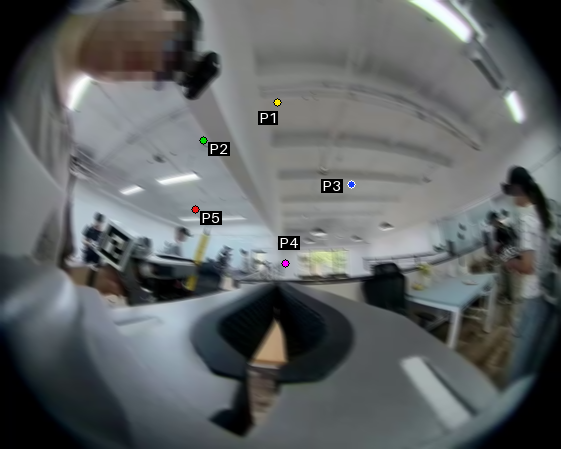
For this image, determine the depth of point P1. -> about 1.85 m
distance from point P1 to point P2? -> about 1.89 m
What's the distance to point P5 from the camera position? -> about 6.21 m
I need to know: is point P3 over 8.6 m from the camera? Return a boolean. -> false
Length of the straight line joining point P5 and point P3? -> about 7.36 m
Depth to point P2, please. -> about 2.57 m
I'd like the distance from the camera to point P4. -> about 6.43 m
